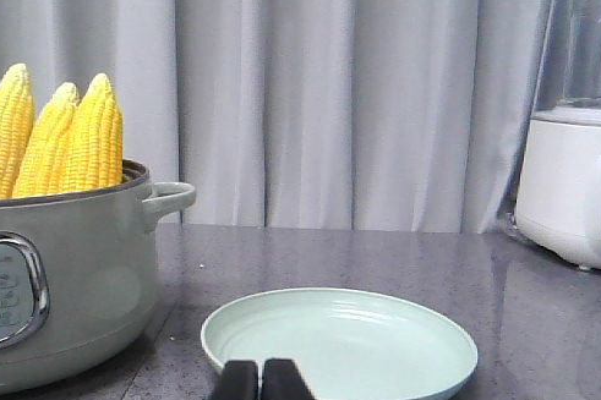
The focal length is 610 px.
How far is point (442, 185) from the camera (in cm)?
85.5
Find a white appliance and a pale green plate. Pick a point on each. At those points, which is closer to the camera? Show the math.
White appliance: at (584, 203), depth ≈ 66.7 cm
Pale green plate: at (377, 357), depth ≈ 45.0 cm
Comparison: 45.0 < 66.7
Closer to the camera: pale green plate
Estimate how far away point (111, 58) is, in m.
0.846
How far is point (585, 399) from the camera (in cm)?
41.9
